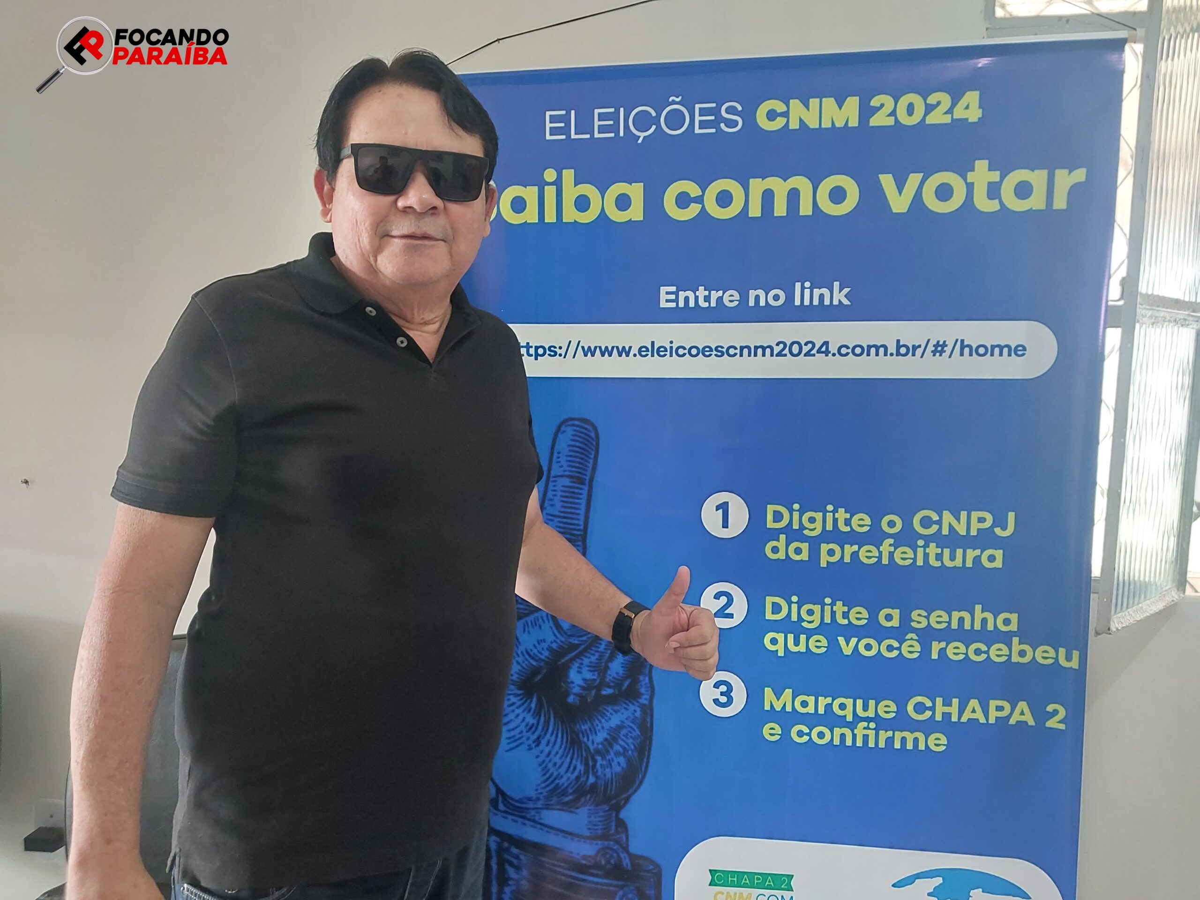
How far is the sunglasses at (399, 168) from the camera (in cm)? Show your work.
Edge pixels: (340, 157), (489, 174)
Real span ≈ 16.3 cm
Apparent span = √((489 − 340)² + (174 − 157)²) = 150 px
Focal length ≈ 1040 px
Distance = focal length × real span / apparent span = 1040 × 16.3 / 150 = 113.0 cm
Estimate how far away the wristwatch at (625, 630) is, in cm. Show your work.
Edge pixels: (636, 601), (618, 652)
Real span ≈ 6.3 cm
Apparent span = √((636 − 618)² + (652 − 601)²) = 54 px
Distance = focal length × real span / apparent span = 1040 × 6.3 / 54 = 121.3 cm
